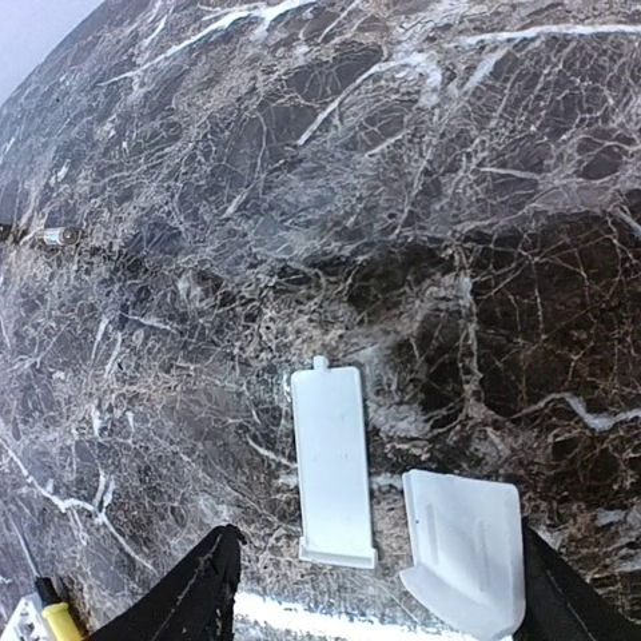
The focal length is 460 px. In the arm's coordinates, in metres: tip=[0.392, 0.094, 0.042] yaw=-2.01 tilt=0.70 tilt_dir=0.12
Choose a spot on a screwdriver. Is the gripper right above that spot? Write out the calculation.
Screwdriver: at (56, 610)
Going straight down, the gripper lands at: (416, 520)
Gap right in the image ≈ -0.214 m
Gap up in the image ≈ -0.103 m
Image right, in the arm's axes = (cos(yaw), sin(yaw)) = (cos(-2.01), sin(-2.01)) = (-0.425, -0.905)
Image up, in the arm's axes = (-sin(yaw), cos(yaw)) = (0.905, -0.425)
Move = gap right × image right + gap up × image up = -0.214 × (-0.425, -0.905) + (-0.103) × (0.905, -0.425) = (-0.002, 0.237) m
Goal = tip + move = (0.392, 0.094) + (-0.002, 0.237) = (0.390, 0.331) m
Distance to move = √((-0.002)² + 0.237²) = 0.237 m
Lined up (within 0.02 m)? 0.237 ≥ 0.02, so no
